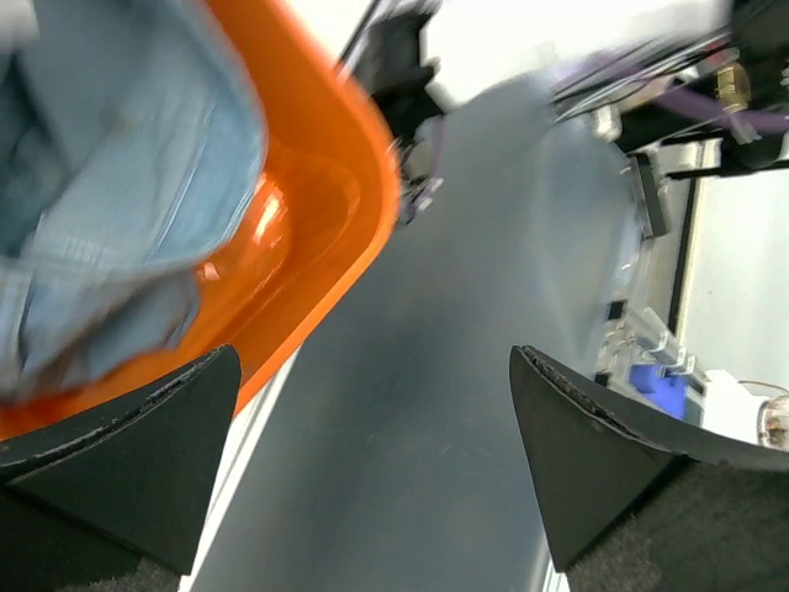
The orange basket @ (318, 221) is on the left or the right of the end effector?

Left for the orange basket @ (318, 221).

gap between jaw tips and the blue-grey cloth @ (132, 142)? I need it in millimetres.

About 258 millimetres straight-line.

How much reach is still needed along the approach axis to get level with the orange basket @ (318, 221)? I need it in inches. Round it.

9 inches or so.

